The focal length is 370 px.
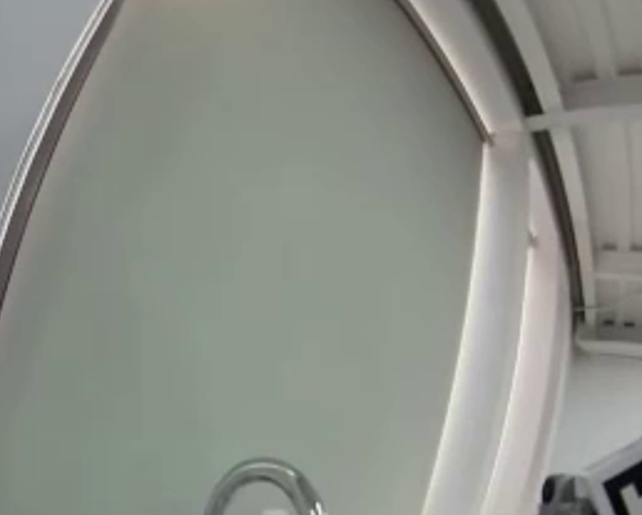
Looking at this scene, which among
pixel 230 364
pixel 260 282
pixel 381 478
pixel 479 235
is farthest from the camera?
pixel 479 235

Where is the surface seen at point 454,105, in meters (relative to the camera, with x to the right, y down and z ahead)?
(0.572, -0.657, 1.707)

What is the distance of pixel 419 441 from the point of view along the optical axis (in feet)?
3.96

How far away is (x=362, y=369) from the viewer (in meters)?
0.92

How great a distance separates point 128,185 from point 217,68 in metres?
0.30

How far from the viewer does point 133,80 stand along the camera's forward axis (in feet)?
1.76

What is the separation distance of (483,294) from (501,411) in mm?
485

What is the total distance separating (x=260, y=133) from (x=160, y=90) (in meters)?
0.21

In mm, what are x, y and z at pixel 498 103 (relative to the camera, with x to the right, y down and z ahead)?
(822, -732, 1815)

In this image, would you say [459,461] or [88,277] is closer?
[88,277]

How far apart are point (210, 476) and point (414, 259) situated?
88.2 cm

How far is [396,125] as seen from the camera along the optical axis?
3.956 feet

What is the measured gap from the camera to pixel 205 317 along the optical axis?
56.9 centimetres

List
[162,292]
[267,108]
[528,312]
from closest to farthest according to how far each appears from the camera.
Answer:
[162,292]
[267,108]
[528,312]

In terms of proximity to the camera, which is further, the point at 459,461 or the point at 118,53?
the point at 459,461

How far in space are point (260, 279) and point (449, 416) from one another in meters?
1.16

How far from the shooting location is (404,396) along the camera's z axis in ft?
3.64

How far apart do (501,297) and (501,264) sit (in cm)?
14.8

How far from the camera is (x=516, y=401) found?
2.22 m

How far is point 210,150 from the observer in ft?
2.07

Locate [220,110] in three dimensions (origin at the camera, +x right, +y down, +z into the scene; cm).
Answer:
(-16.1, -26.1, 66.3)

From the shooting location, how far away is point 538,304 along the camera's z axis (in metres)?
2.48
